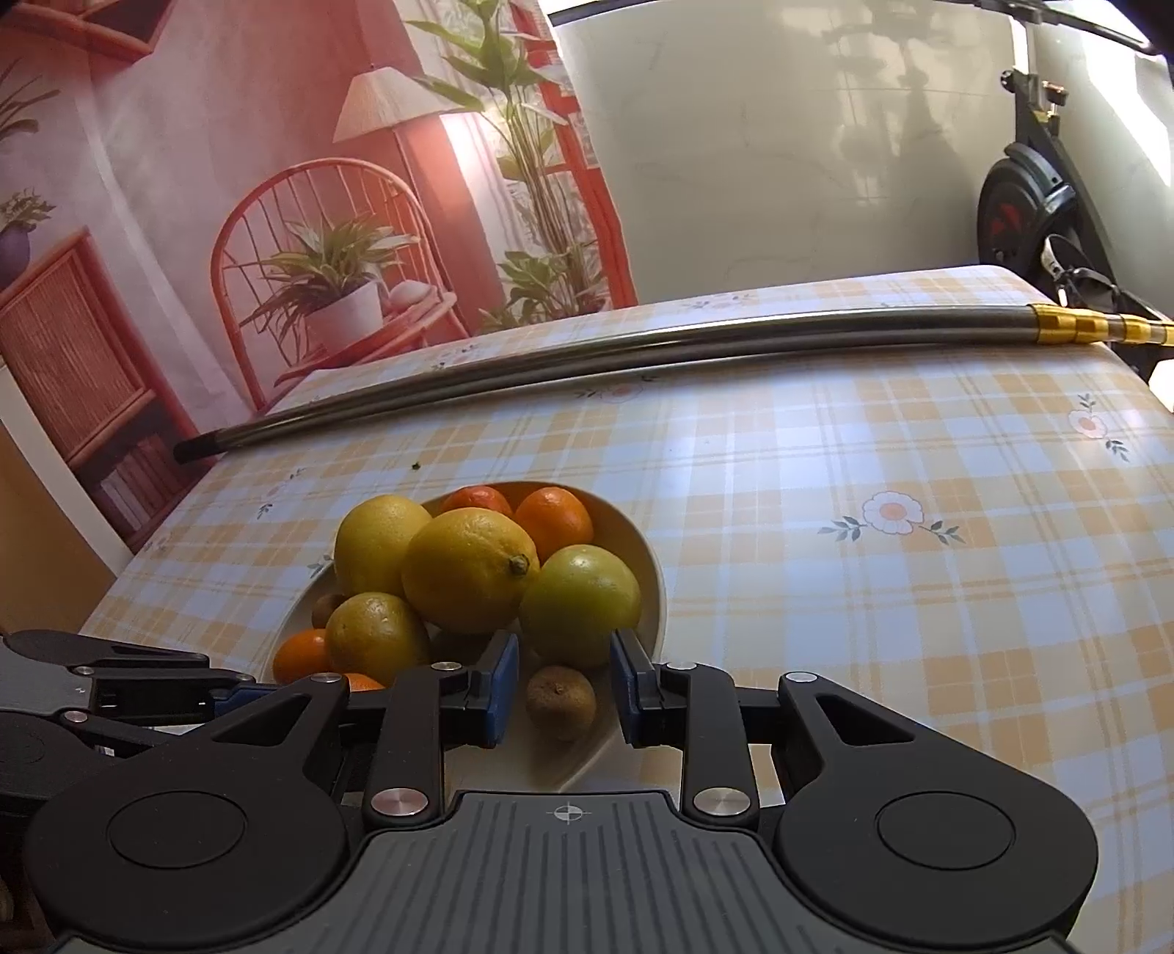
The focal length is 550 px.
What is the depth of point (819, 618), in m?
0.202
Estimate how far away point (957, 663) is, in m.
0.161
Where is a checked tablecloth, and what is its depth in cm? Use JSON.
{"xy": [881, 624], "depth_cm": 18.8}
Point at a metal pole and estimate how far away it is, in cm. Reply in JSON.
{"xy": [661, 349], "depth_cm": 38.5}
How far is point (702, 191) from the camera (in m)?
1.196
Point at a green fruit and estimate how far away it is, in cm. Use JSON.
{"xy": [580, 606], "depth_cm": 19.5}
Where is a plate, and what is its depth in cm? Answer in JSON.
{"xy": [654, 580], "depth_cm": 20.9}
